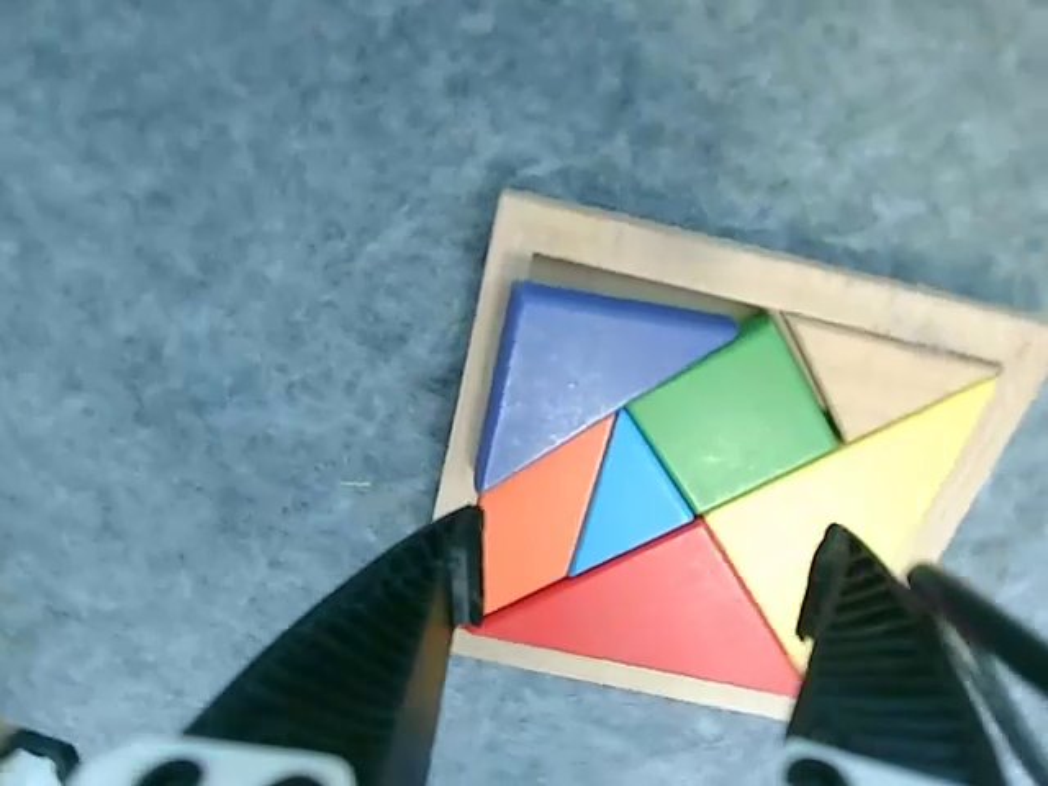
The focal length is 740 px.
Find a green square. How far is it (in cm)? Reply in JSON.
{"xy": [737, 421], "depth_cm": 16.3}
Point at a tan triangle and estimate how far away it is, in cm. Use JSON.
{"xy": [875, 380], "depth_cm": 15.9}
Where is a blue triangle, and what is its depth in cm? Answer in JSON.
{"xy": [580, 352], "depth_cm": 15.5}
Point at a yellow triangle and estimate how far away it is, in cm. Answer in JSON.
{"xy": [875, 487], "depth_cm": 17.0}
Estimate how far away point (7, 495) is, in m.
0.19
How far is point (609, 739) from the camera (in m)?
0.22
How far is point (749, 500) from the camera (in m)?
0.17
